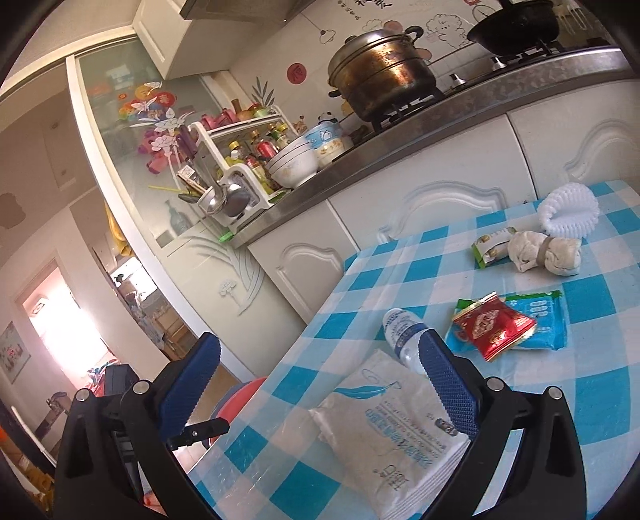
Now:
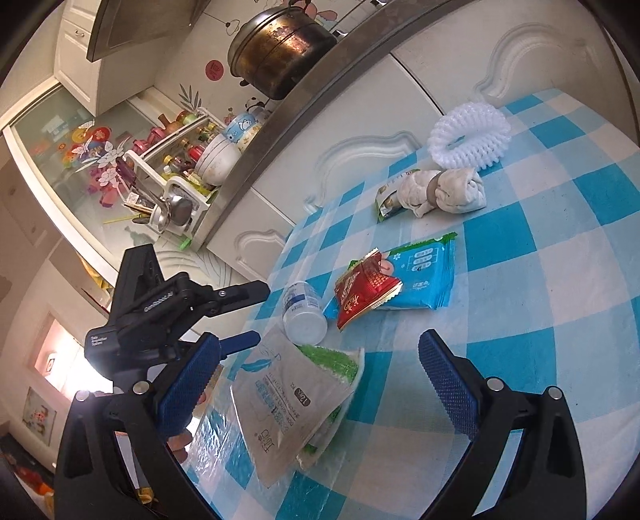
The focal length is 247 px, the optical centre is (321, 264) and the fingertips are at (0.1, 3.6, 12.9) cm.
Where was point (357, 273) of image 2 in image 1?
[495, 311]
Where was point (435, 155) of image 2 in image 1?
[546, 221]
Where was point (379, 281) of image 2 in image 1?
[522, 320]
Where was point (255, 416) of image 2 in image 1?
[370, 450]
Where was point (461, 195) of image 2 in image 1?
[571, 261]
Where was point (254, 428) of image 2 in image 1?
[372, 463]
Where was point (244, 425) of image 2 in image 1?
[353, 459]
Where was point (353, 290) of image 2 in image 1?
[498, 326]
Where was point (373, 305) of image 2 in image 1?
[516, 342]
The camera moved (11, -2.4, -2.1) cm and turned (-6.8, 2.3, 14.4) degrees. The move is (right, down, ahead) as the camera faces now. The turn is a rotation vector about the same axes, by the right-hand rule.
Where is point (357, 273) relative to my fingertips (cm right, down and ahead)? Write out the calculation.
Same point in image 1: (495, 311)
Lens distortion: too large to triangulate
Depth ≈ 18.8 cm
Right of the camera = (x − centre x) × depth / focal length = (357 − 321) × 18.8 / 247 = 2.7 cm
Down from the camera = (y − centre y) × depth / focal length = (273 − 264) × 18.8 / 247 = 0.7 cm
From the fingertips = (right, down, depth) − fingertips = (2.7, 0.7, 18.8) − (0.1, 3.6, 12.9) = (2.6, -2.9, 5.9) cm
Would the fingertips close on that exact spot? no
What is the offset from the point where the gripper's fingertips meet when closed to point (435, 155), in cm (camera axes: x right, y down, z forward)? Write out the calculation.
Same point in image 1: (546, 221)
Lens distortion: too large to triangulate
Depth ≈ 20.7 cm
Right of the camera ≈ 11.2 cm
Down from the camera ≈ -10.7 cm
From the fingertips = (right, down, depth) − fingertips = (11.2, -10.7, 20.7) − (0.1, 3.6, 12.9) = (11.1, -14.3, 7.8) cm
Would the fingertips close on that exact spot? no
